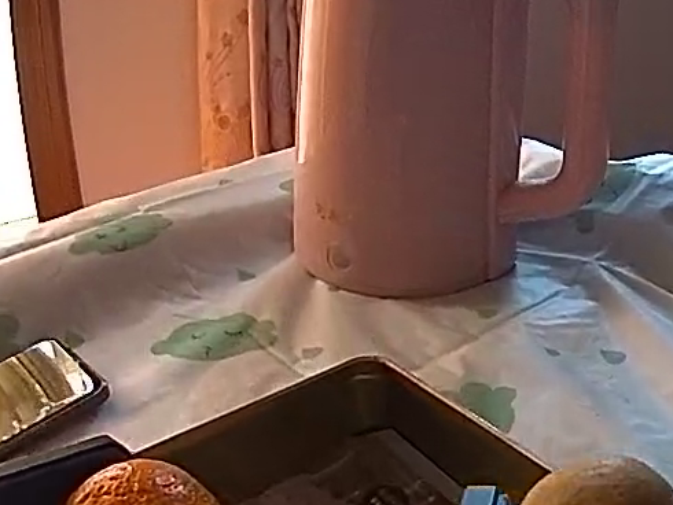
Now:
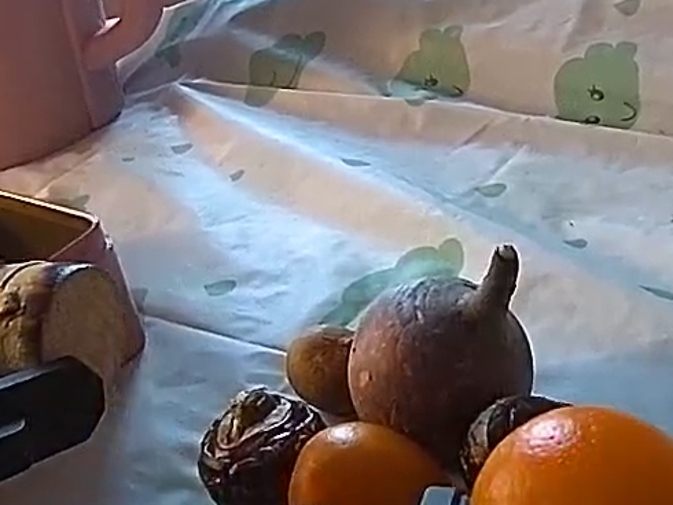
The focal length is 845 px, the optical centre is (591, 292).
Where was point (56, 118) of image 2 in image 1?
[453, 263]
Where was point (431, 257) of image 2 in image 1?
out of view
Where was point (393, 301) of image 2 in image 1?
out of view
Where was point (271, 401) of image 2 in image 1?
out of view
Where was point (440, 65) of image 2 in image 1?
out of view
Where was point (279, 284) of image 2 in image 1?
out of view
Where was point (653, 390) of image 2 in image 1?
out of view
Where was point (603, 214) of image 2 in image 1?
out of view
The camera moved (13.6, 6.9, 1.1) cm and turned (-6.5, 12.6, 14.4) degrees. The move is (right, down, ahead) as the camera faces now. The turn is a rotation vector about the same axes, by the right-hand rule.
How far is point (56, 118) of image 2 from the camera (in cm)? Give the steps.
Same point in image 1: (453, 263)
Lens distortion: too large to triangulate
Depth ≈ 42.6 cm
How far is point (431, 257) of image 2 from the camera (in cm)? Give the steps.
Same point in image 1: out of view, so can't triangulate
Depth ≈ 29.8 cm
